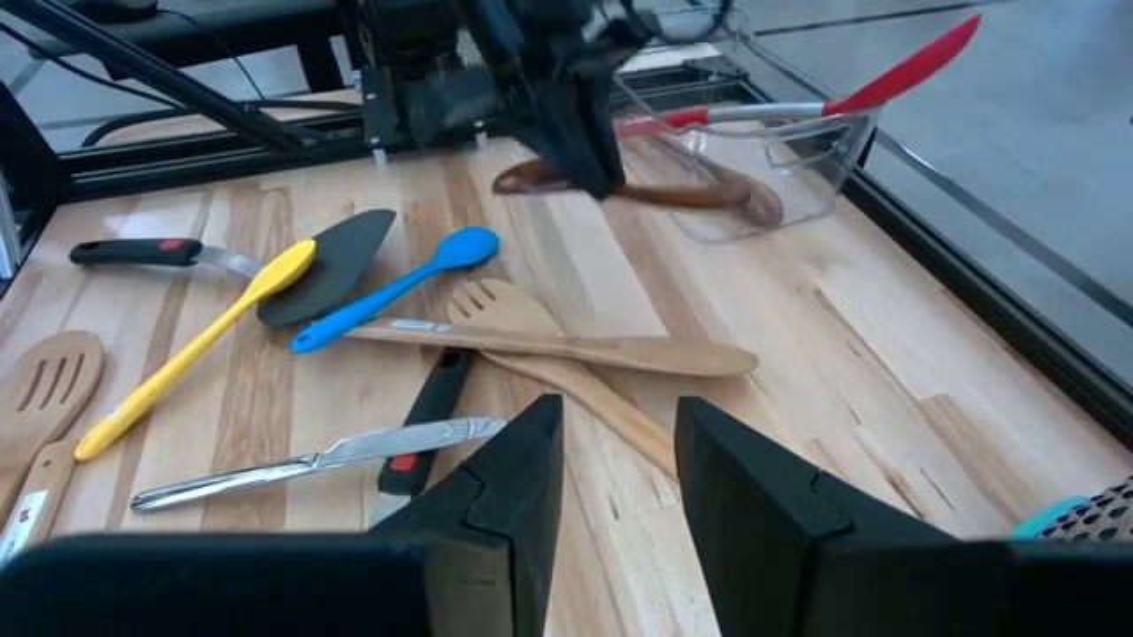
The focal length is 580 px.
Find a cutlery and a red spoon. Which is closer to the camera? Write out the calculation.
Cutlery: pixel (427, 436), depth ≈ 32.3 cm
Red spoon: pixel (933, 55), depth ≈ 38.6 cm
Comparison: 32.3 < 38.6
Closer to the camera: cutlery
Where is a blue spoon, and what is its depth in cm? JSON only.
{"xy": [470, 246], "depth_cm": 48.0}
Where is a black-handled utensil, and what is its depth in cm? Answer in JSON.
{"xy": [408, 469], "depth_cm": 31.5}
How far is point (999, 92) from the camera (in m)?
2.634
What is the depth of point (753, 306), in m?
0.437
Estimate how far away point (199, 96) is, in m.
0.524
